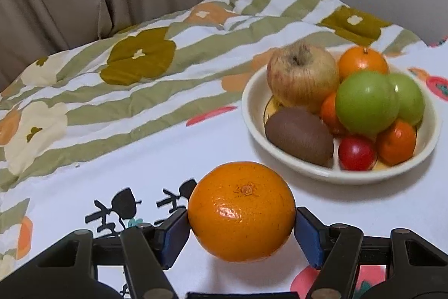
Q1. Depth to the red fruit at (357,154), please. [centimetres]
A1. About 21.8 centimetres.

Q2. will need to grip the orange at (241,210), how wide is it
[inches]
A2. About 2.1 inches.

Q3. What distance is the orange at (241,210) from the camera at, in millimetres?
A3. About 129 millimetres.

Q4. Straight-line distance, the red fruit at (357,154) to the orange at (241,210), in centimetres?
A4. About 13.2 centimetres.

